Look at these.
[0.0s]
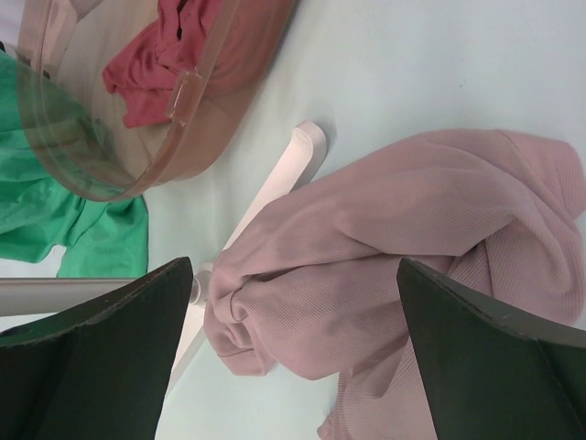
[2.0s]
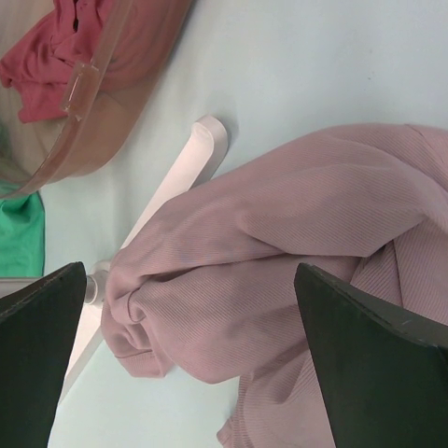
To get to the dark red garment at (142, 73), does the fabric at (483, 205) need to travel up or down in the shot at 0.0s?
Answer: Up
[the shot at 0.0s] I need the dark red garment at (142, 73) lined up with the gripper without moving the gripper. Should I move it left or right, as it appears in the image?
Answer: Right
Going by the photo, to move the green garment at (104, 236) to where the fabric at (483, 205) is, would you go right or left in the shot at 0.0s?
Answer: Right
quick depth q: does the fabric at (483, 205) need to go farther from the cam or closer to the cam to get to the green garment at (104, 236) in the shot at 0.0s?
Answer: Farther
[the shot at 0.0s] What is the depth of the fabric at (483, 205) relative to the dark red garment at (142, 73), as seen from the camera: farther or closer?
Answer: Closer
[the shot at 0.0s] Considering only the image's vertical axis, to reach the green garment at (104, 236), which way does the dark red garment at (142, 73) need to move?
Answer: Down
